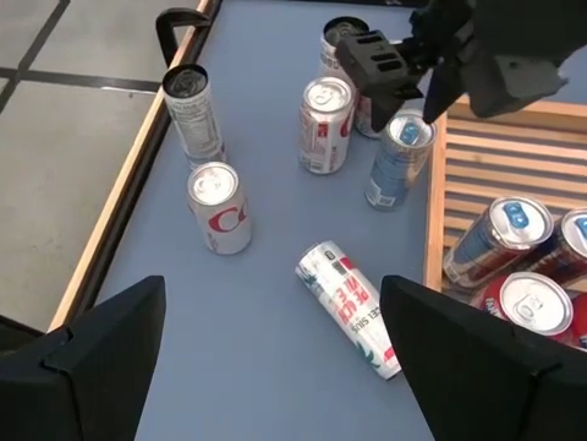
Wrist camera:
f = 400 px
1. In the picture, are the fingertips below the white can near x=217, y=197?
yes
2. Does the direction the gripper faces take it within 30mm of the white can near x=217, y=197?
no
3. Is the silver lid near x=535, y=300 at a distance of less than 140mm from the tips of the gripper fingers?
no
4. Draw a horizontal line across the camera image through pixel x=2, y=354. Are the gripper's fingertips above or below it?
above
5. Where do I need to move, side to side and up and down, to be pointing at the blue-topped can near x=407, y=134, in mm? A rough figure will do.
171mm right, then 3mm up
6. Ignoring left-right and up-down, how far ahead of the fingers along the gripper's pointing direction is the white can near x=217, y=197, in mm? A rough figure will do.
about 309mm
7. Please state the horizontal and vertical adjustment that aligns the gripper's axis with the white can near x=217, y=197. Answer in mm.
32mm left, then 61mm down
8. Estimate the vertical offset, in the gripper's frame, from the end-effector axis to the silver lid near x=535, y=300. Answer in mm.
121mm down
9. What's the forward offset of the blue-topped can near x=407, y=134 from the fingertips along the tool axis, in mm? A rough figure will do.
about 333mm
